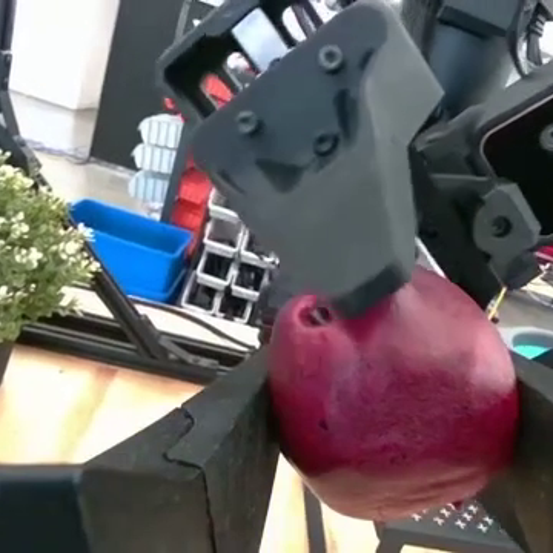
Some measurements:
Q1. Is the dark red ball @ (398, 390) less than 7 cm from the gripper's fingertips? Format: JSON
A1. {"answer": true}

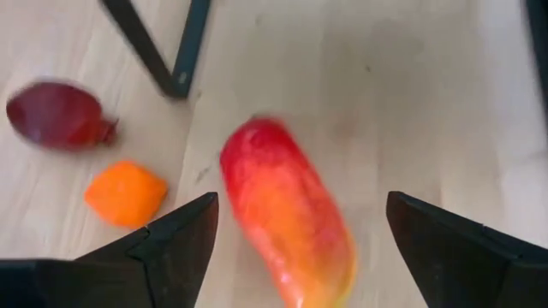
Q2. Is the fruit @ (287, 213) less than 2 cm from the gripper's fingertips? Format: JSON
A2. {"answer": false}

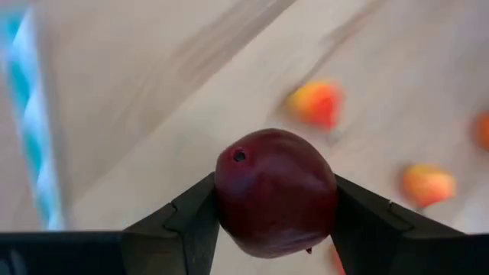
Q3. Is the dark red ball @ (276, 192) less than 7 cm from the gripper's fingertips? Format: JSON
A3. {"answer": true}

